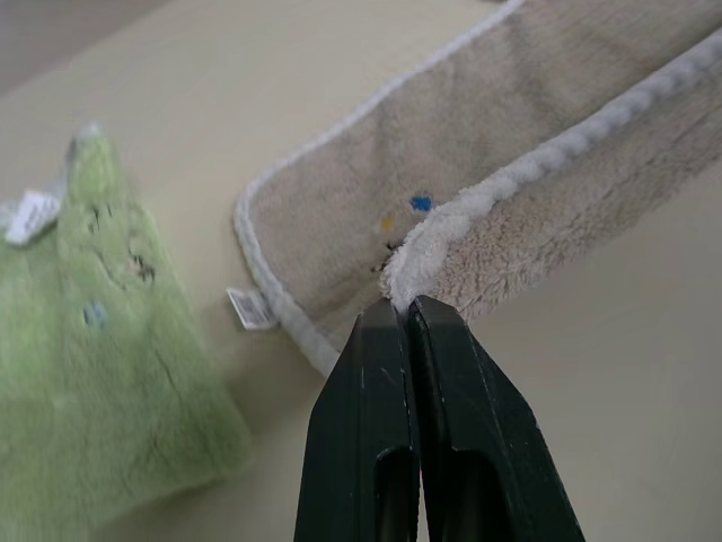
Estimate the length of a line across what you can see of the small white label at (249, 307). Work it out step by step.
Actual span ~ 1.3 cm
Edge pixels: (238, 313), (266, 299)
Span in pixels = sqrt((266 - 238)**2 + (313 - 299)**2) = 31 px
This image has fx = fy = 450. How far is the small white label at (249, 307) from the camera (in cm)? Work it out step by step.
Distance = focal length * actual span / span in pixels = 450 * 1.3 / 31 = 18.9 cm
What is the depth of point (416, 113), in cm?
24.1
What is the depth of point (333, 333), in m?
0.186
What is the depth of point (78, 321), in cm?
17.1
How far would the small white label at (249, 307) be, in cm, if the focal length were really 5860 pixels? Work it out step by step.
Distance = focal length * actual span / span in pixels = 5860 * 1.3 / 31 = 245.7 cm
